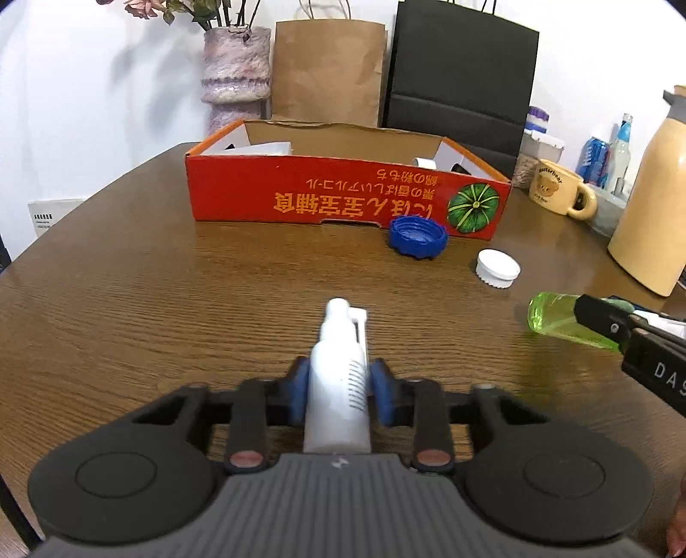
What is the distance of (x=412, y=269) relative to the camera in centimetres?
27.0

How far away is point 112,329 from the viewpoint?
0.178 m

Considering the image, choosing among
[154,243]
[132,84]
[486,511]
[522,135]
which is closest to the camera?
[486,511]

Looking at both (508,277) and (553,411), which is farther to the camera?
(508,277)

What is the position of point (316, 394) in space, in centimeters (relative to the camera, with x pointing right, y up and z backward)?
(-1.0, -4.4, -12.6)

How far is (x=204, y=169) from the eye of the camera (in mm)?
268

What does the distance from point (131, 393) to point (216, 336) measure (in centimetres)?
6.5

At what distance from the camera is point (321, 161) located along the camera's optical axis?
0.890 ft

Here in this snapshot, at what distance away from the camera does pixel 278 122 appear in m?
0.448

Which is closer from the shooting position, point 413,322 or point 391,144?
point 413,322

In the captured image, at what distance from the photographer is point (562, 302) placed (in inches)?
7.24

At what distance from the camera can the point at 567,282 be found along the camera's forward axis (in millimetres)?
287

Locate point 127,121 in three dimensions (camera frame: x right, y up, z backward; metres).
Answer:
(-0.541, 0.416, -0.594)

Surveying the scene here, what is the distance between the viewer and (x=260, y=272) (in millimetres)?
245

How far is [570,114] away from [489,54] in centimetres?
30.7

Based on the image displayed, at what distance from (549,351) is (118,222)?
44.3 centimetres

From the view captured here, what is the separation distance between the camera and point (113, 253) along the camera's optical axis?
0.250m

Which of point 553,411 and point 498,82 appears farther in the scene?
point 498,82

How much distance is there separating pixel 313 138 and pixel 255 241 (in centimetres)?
27.0

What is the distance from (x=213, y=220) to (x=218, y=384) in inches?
7.90

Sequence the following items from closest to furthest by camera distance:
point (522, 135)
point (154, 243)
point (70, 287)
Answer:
point (70, 287) → point (154, 243) → point (522, 135)

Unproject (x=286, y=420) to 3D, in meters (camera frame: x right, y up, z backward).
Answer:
(-0.018, -0.043, -0.096)

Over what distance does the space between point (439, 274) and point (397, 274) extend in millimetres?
39
